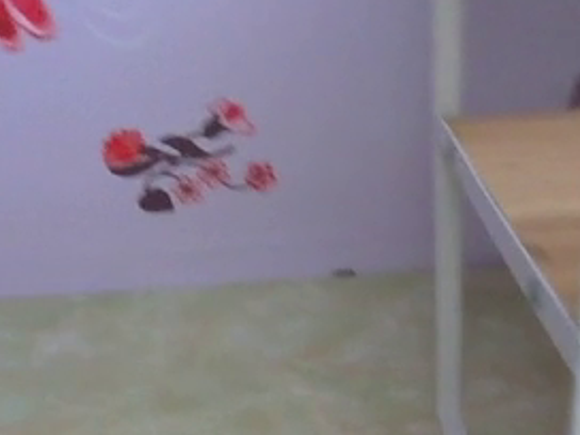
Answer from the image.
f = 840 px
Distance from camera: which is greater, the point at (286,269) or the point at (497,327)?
the point at (286,269)
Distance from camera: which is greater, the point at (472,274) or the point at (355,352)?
the point at (472,274)
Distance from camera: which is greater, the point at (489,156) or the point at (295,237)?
the point at (295,237)
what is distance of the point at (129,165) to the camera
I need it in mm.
574 mm
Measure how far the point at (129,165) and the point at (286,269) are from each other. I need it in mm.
133 mm
